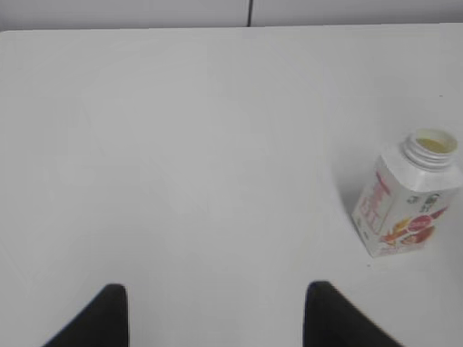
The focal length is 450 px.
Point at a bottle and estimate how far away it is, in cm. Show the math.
Pixel: (406, 193)
Endpoints: (368, 252), (446, 132)
Apparent size = sqrt((446 - 368)^2 + (252 - 132)^2) = 143 px
True size ≈ 12.2 cm
Distance from the camera = focal length * true size / apparent size = 450 * 12.2 / 143 = 38.4 cm
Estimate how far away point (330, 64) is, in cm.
61.1
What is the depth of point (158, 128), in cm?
52.4
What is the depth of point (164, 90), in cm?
57.3
